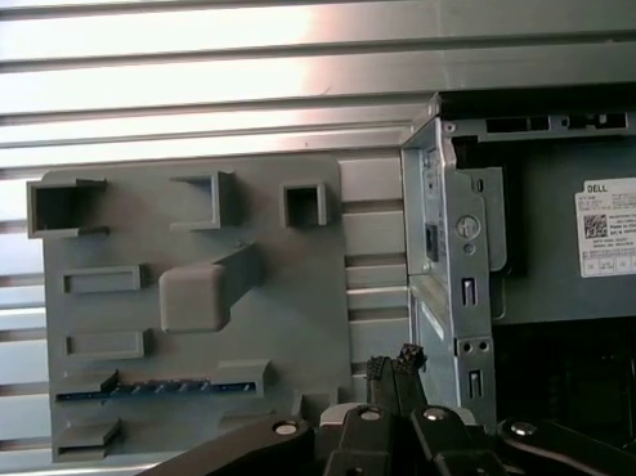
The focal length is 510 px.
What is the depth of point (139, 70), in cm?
38.1
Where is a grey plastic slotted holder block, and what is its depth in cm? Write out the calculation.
Position in the image: (231, 360)
Endpoints: (46, 316), (345, 297)
Size in pixels = √((345 - 46)² + (316 - 297)²) = 300 px
Real size ≈ 21.8 cm
Distance from the camera = focal length × real size / size in pixels = 510 × 21.8 / 300 = 37.1 cm
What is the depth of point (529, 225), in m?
0.22
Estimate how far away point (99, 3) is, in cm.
38.3
